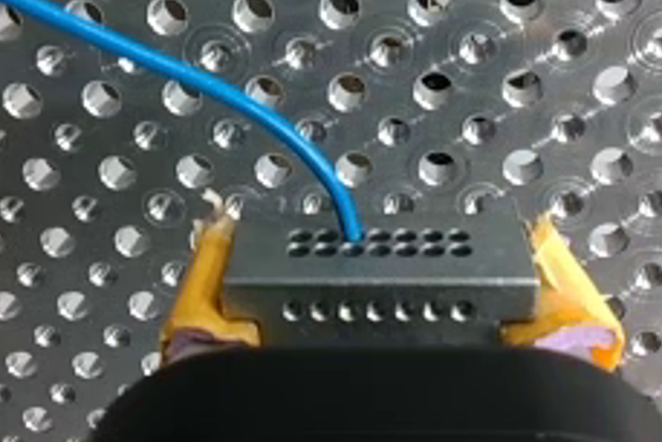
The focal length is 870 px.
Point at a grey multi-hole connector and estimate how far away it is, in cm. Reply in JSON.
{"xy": [423, 287], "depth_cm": 11.2}
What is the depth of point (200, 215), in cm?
22.1
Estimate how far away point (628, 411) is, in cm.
8.0
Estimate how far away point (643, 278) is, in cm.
21.6
